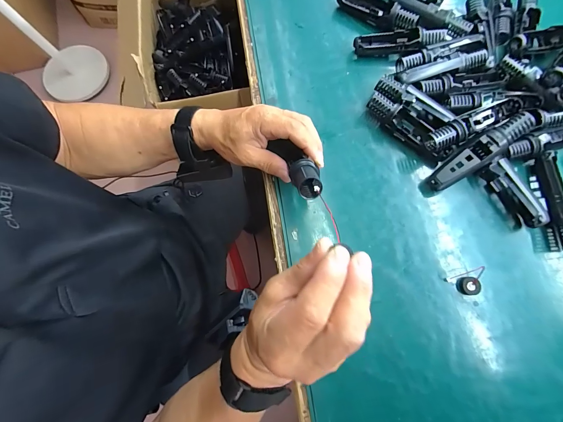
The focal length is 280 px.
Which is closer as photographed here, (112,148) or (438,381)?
(438,381)

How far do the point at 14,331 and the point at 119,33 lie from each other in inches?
64.30

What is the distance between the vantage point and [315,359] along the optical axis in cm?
17.7

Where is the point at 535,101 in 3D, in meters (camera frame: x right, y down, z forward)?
(0.329, -0.142, 0.363)

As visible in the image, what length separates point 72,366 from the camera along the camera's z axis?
216mm

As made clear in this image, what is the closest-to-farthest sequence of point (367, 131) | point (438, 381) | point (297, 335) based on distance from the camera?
point (297, 335), point (438, 381), point (367, 131)

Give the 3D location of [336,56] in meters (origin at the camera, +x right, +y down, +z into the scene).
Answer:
(0.081, -0.227, 0.413)

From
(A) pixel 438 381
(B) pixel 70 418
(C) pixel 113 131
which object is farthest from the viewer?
(C) pixel 113 131

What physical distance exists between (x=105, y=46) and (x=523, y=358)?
1.914 m

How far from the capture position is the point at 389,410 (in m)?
0.303

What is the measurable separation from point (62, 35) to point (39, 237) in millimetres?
1703

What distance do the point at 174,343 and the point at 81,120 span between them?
0.996ft

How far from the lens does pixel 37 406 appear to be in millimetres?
186

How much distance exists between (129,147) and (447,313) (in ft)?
1.418

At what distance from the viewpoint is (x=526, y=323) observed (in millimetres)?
319

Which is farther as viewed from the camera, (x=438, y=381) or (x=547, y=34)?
(x=547, y=34)

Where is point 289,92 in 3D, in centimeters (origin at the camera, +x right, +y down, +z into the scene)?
(1.1, -16.8, 39.8)

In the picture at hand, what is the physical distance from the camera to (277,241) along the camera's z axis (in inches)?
13.81

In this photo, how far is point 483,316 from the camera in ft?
1.056

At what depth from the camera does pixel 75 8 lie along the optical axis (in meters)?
1.298

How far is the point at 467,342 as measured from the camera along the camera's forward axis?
1.036ft

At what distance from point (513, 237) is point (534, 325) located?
0.335ft

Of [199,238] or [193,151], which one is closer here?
[193,151]
